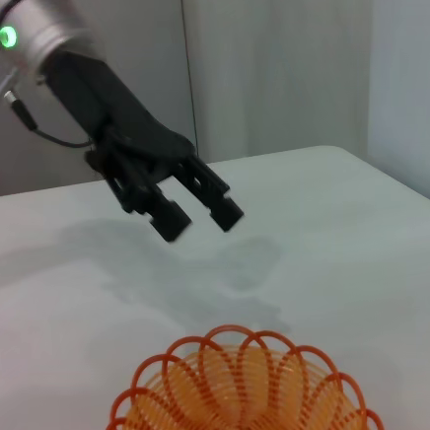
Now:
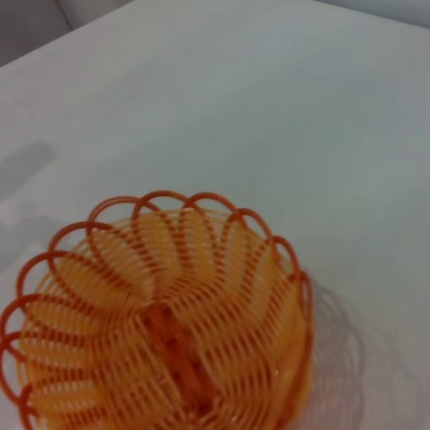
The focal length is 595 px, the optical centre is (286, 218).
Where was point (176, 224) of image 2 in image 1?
[276, 365]
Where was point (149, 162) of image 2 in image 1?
[251, 295]
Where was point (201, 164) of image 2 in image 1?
[297, 312]
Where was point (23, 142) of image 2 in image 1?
[147, 242]
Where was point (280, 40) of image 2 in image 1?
[391, 225]
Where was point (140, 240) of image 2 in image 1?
[240, 368]
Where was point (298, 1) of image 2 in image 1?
[414, 195]
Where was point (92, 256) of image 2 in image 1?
[196, 370]
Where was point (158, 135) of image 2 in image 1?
[264, 274]
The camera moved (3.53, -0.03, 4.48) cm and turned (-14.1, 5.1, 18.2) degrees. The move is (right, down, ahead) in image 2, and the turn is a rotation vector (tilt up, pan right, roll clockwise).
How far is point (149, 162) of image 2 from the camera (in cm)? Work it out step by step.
Same point in image 1: (251, 295)
Lens distortion: small
With the camera's turn undone = (251, 295) rotated by (14.1, -5.1, -18.2) degrees = (201, 166)
Disparity in x = 201 − 149 = 52 px
Pixels from centre = 201 − 286 = -85 px
Depth = (focal length × move right − pixels from centre × move ahead) / disparity = (595 × 3.53 − (-85) × 4.48) / 52 = (2100.35 − (-380.8)) / 52 = 2481.15 / 52 = 47.7 cm
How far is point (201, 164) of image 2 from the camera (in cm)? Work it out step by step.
Same point in image 1: (297, 312)
Lens distortion: small
With the camera's turn undone = (297, 312) rotated by (14.1, -5.1, -18.2) degrees = (250, 167)
Disparity in x = 250 − 201 = 49 px
Pixels from centre = 250 − 286 = -36 px
Depth = (focal length × move right − pixels from centre × move ahead) / disparity = (595 × 3.53 − (-36) × 4.48) / 49 = (2100.35 − (-161.28)) / 49 = 2261.63 / 49 = 46.2 cm
